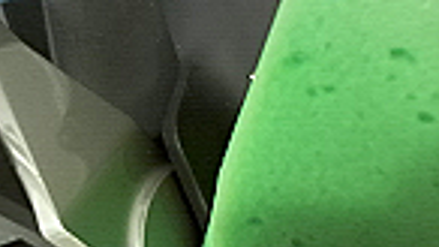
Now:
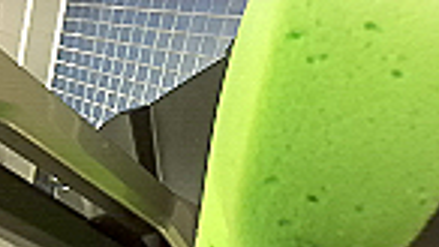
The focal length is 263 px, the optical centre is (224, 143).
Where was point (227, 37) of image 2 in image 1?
out of view
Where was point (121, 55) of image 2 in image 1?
out of view
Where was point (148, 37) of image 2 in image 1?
out of view
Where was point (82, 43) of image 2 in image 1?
out of view
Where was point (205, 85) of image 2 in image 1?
out of view
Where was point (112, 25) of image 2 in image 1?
out of view
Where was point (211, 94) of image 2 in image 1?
out of view
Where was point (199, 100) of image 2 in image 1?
out of view
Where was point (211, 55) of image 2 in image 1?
out of view
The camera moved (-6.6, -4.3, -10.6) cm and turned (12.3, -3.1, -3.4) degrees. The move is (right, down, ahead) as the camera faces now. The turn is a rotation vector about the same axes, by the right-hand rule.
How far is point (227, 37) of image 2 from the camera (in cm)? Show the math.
In image 1: out of view, so can't triangulate
Depth ~ 64.2 cm
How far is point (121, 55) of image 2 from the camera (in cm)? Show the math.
In image 1: out of view, so can't triangulate
Depth ~ 80.6 cm
